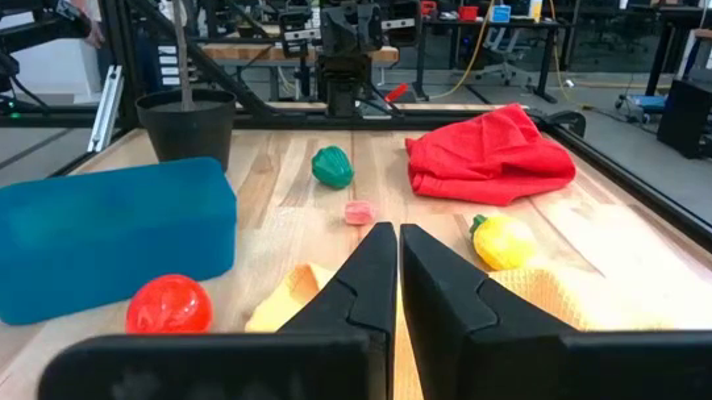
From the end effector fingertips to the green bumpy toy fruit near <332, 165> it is 41.5 cm.
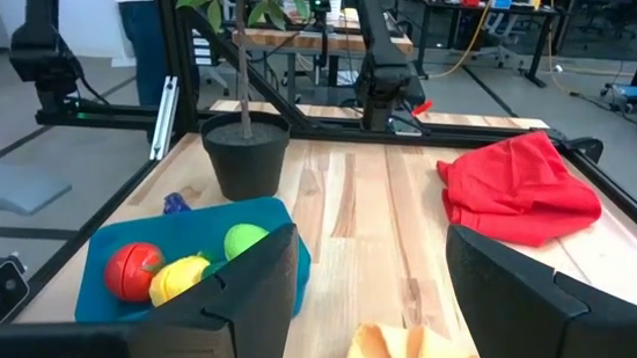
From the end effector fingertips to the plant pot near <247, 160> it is 39.2 cm.
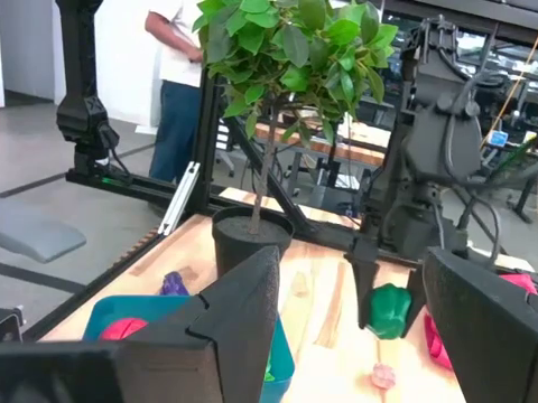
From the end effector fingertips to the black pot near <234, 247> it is 40.3 cm.
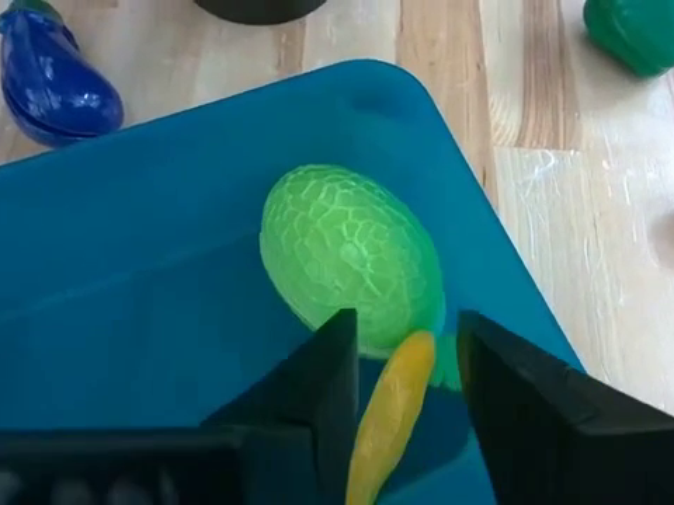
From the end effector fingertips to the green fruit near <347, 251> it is 3.3 cm.
